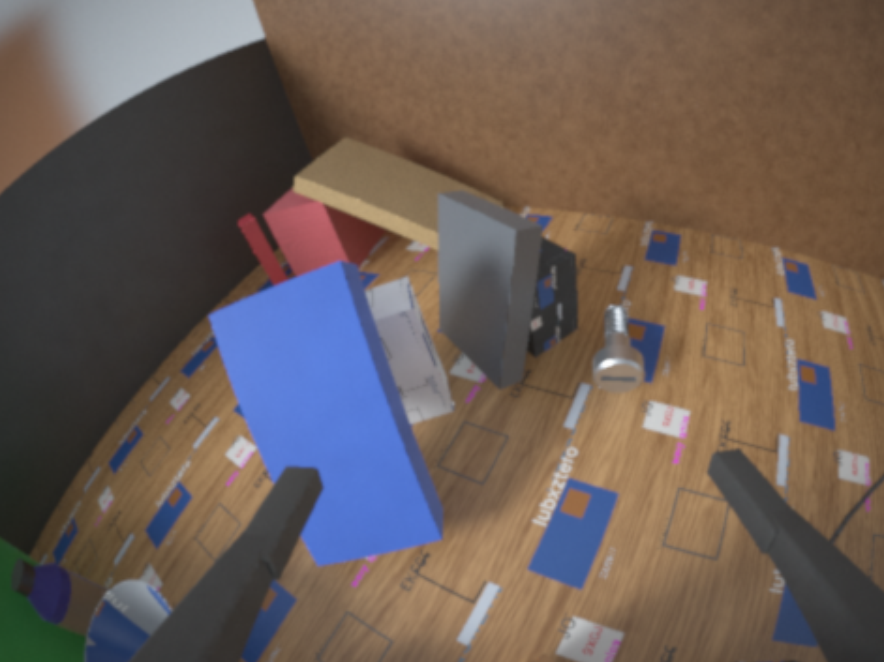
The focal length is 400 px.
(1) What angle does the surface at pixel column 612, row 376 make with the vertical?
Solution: 1°
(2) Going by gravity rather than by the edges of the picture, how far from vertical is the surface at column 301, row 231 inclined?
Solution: 0°
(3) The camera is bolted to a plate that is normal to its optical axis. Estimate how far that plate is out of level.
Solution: 49°
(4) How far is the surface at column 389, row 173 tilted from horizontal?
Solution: 34°
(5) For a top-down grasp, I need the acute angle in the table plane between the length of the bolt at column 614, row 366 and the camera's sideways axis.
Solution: 75°
